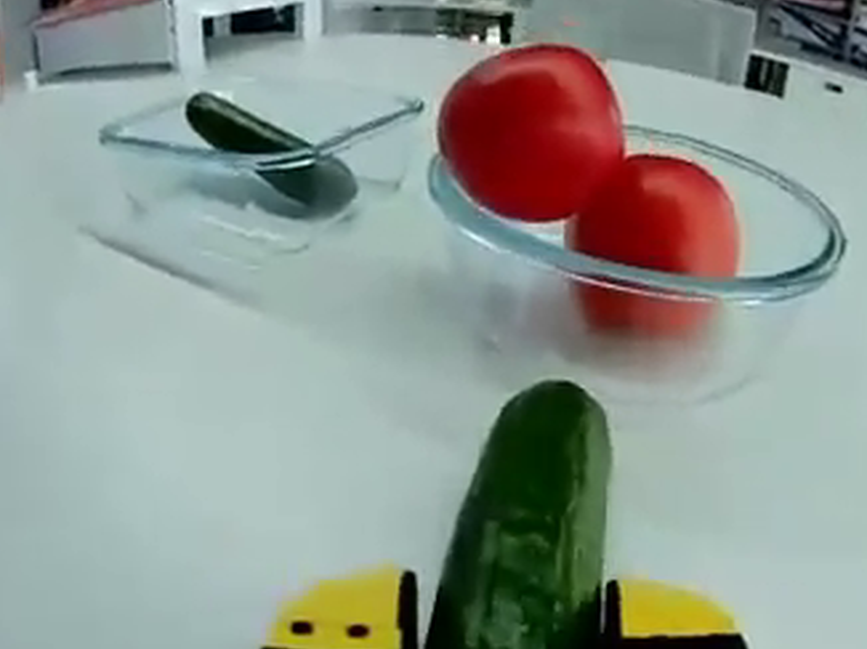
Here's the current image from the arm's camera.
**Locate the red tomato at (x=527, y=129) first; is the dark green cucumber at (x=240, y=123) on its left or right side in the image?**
Left

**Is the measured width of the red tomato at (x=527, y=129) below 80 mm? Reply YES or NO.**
YES

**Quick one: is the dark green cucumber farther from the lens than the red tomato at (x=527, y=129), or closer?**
Farther

